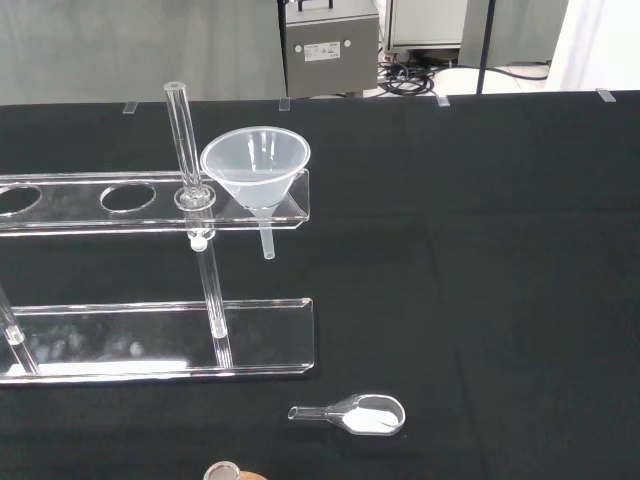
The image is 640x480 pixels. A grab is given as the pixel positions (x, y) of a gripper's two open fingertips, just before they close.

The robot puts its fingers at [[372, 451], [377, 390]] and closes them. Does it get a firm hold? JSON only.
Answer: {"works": true}

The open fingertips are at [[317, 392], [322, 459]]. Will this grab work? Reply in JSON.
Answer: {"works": false, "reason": "slips"}

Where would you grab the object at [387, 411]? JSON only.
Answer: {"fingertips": [[363, 386], [375, 456]]}

